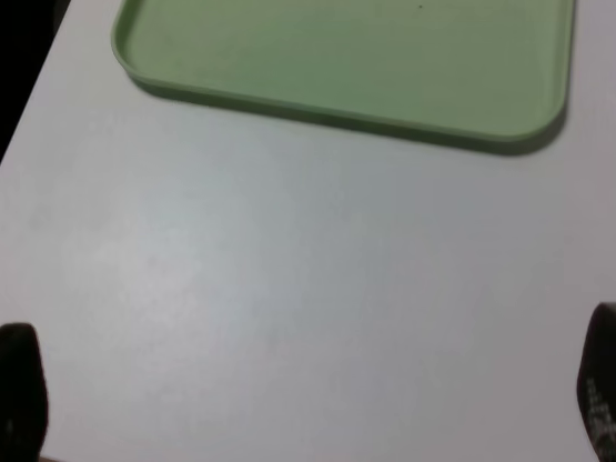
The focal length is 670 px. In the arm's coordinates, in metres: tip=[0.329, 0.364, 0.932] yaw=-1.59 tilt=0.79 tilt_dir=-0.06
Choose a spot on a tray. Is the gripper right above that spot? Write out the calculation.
Tray: at (402, 31)
Where the gripper would land: (275, 431)
Offset right in the picture ~ 0.075 m
Offset up in the picture ~ 0.222 m
Picture right, in the arm's axes = (cos(yaw), sin(yaw)) = (cos(-1.59), sin(-1.59)) = (-0.019, -1.000)
Picture up, in the arm's axes = (-sin(yaw), cos(yaw)) = (1.000, -0.019)
Move = offset right * picture right + offset up * picture up = 0.075 * (-0.019, -1.000) + 0.222 * (1.000, -0.019) = (0.221, -0.079) m
New position = tip + move = (0.329, 0.364) + (0.221, -0.079) = (0.550, 0.285) m
Distance to move = sqrt(0.221**2 + (-0.079)**2) = 0.235 m
Lined up (within 0.02 m)? 0.235 >= 0.02, so no
